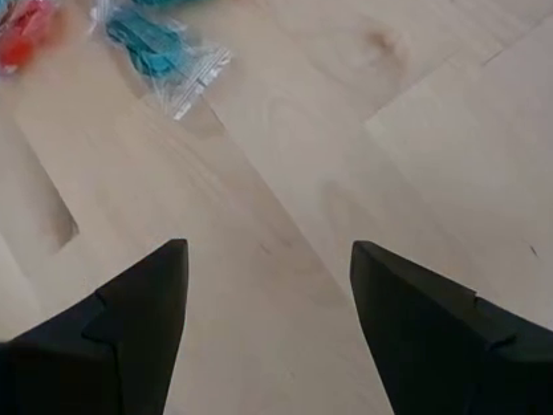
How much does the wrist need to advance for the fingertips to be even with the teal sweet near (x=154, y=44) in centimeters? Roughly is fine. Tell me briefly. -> Roughly 11 cm.
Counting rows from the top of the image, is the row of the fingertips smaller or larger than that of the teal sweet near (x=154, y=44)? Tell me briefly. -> The row number is larger for the fingertips.
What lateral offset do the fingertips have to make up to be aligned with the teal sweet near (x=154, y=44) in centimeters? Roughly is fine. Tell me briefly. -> It comes to 5 cm to the left.
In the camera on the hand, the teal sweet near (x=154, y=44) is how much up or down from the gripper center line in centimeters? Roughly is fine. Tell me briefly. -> 4 cm up relative to the gripper axis.
